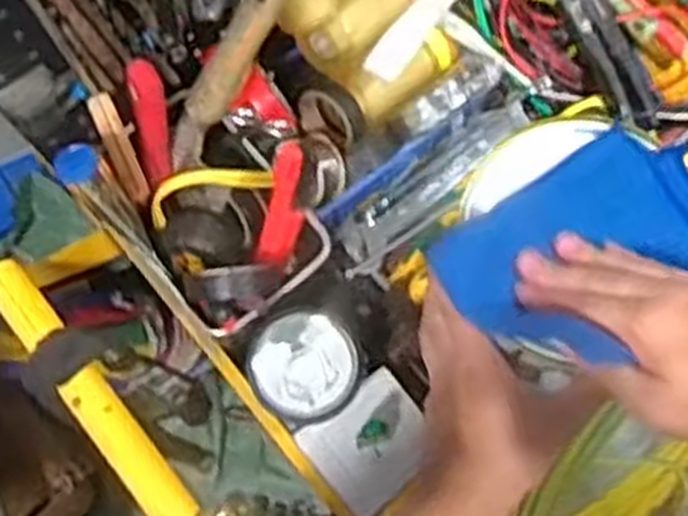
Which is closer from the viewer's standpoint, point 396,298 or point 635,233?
point 635,233

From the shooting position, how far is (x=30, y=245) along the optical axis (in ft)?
4.623

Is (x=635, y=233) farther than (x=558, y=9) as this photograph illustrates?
No

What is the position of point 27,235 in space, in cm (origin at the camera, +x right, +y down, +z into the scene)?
(-42.4, -3.1, 140.3)

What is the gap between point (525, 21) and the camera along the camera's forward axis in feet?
2.701

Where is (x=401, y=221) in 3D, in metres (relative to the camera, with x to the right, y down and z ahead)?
(0.046, -0.029, 0.813)

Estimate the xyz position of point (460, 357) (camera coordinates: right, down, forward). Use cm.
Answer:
(6.9, 5.9, 60.9)

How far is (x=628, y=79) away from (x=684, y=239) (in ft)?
0.820

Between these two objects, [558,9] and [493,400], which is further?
[558,9]

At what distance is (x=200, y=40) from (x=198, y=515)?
323 mm

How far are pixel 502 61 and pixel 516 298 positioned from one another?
28.9 cm

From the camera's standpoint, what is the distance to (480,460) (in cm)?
58.9

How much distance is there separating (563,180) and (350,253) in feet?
0.806

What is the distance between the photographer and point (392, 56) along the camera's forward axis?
0.750 m

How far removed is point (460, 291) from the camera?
0.587m

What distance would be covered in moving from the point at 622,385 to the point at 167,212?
369 millimetres

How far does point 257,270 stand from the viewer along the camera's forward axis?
28.03 inches

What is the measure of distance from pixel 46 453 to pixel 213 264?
56.0 centimetres

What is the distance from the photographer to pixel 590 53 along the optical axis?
31.58 inches

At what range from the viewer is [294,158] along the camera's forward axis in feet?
2.249

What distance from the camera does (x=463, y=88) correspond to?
0.785 meters
